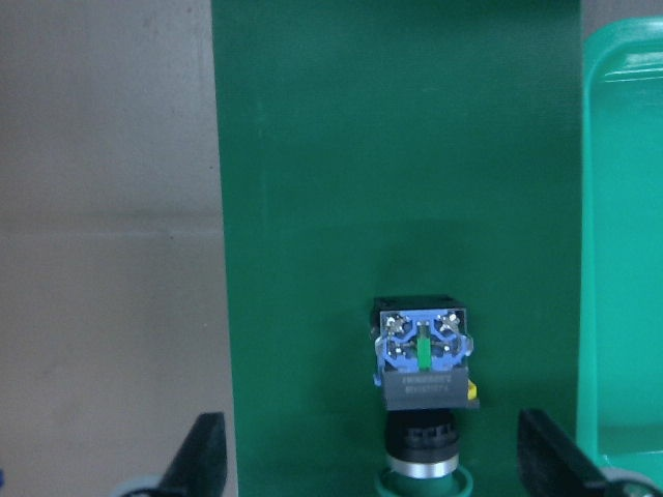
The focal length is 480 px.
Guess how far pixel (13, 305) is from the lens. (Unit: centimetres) 26.9
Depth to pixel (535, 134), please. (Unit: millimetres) 193
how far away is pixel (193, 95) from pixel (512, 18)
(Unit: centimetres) 16.4
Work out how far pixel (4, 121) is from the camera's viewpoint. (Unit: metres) 0.259
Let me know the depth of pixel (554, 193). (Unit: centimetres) 19.5
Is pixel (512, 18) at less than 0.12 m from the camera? no
